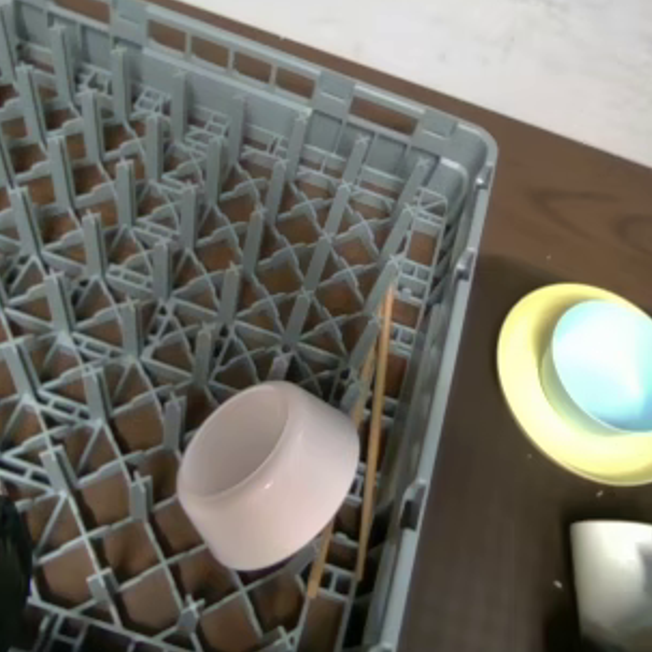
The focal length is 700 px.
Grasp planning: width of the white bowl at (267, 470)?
The white bowl at (267, 470): about 10.7 cm.
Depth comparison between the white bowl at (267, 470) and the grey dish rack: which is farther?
It would be the grey dish rack.
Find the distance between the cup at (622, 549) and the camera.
Roughly 48.9 cm from the viewpoint.
